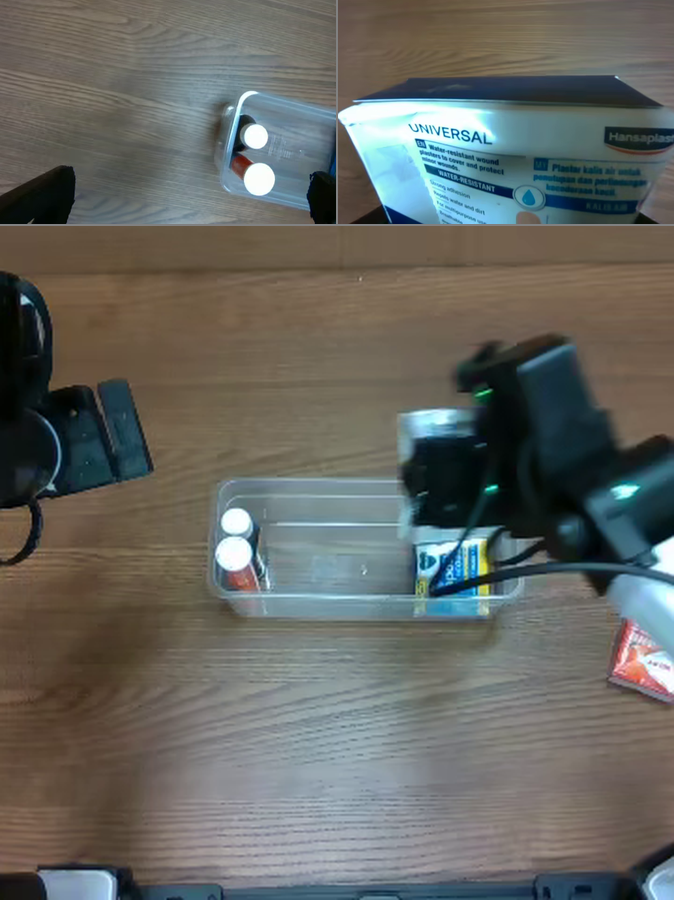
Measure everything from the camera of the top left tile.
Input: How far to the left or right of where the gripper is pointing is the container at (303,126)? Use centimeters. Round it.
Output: Right by 19 cm
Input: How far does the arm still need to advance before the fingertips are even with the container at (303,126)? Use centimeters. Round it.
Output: Around 28 cm
